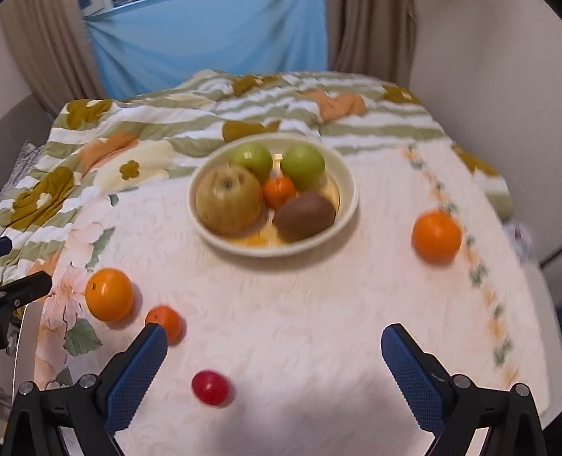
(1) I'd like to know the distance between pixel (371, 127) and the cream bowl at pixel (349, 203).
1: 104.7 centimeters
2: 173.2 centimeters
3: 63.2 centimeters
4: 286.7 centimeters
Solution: 3
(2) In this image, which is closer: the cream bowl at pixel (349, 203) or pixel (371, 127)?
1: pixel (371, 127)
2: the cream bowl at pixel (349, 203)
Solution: 2
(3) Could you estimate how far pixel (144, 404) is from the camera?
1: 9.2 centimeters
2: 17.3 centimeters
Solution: 2
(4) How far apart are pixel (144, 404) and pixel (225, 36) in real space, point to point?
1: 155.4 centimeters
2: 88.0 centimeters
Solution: 1
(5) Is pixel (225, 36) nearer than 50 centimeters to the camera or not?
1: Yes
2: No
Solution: 2
